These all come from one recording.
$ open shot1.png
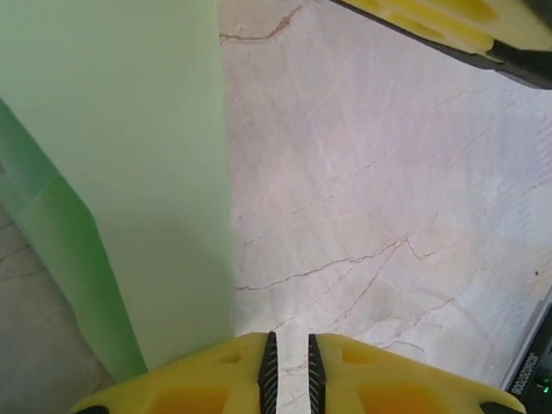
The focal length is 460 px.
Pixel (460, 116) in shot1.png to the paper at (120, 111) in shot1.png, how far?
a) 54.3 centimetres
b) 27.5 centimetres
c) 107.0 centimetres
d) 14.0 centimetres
d
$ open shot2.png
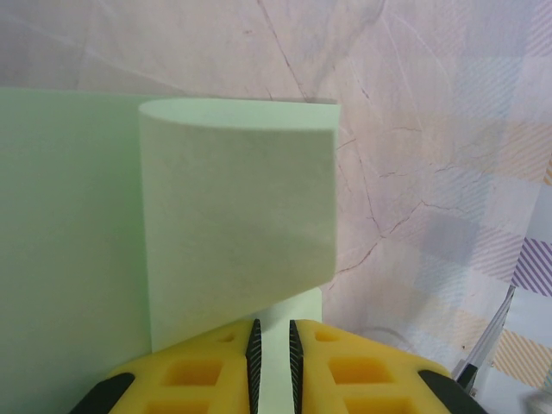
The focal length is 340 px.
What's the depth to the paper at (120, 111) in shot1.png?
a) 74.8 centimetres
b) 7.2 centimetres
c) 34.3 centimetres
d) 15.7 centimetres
b
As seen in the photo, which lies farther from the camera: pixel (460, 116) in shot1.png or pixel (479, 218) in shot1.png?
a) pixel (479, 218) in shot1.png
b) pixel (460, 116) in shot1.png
a
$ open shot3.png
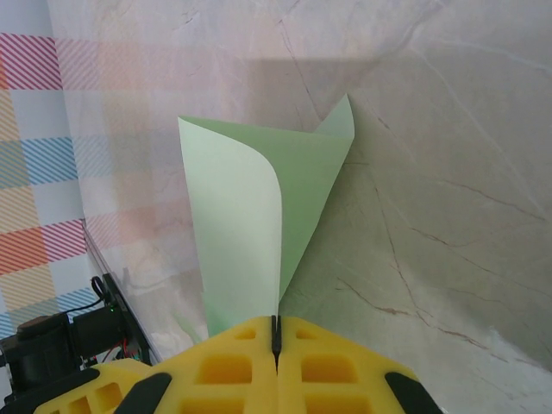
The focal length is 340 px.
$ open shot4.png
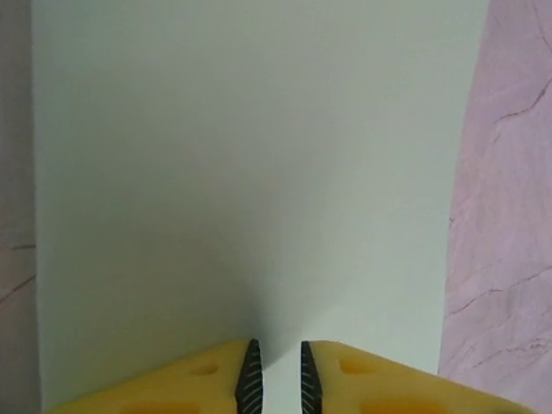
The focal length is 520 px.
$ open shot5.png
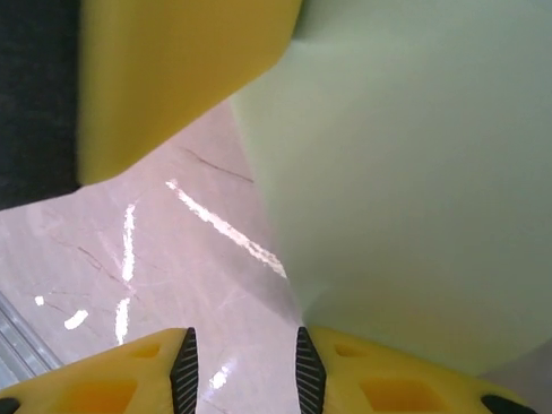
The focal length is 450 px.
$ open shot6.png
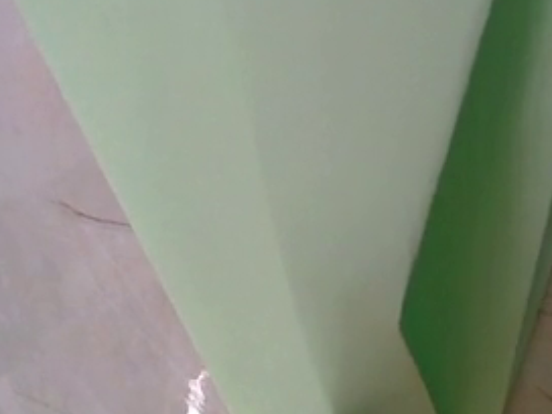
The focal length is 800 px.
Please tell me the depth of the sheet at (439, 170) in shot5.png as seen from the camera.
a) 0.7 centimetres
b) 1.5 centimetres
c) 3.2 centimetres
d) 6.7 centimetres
d
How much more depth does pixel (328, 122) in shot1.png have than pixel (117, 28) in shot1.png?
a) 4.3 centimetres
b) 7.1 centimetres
a
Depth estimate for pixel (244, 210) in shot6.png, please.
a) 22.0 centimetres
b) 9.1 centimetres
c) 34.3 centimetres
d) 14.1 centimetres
b
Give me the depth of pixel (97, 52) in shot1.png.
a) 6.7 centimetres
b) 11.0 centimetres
a
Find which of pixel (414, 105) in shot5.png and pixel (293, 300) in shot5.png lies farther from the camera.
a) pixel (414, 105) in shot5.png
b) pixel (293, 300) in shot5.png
b
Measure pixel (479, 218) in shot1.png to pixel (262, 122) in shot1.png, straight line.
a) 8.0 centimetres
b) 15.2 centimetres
b
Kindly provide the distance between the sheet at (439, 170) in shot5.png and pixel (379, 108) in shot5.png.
1.3 centimetres.
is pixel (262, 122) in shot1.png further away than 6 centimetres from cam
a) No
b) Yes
b
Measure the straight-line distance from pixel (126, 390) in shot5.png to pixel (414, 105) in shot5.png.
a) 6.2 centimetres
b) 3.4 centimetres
a
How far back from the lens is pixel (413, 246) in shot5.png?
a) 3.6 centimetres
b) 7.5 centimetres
b
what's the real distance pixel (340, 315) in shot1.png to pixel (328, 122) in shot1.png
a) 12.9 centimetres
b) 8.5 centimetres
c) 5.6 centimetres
c
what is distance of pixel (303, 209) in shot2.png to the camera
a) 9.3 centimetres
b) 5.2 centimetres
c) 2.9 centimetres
a
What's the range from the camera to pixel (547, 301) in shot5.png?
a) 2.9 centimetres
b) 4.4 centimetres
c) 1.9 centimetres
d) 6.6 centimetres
d
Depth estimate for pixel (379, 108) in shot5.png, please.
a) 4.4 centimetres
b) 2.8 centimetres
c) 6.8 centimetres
c
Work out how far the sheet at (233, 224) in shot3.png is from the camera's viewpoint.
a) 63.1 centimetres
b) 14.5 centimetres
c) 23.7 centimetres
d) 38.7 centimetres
b
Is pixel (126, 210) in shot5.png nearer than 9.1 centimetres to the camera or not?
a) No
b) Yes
a
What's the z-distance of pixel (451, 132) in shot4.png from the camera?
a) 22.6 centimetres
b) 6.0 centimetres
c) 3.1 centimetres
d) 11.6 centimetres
d
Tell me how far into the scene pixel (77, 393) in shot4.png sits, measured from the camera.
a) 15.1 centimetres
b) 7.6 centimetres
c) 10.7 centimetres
b
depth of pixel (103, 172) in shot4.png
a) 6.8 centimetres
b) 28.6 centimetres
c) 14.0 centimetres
a
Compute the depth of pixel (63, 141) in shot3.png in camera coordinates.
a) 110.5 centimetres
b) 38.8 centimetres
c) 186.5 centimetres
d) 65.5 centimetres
d
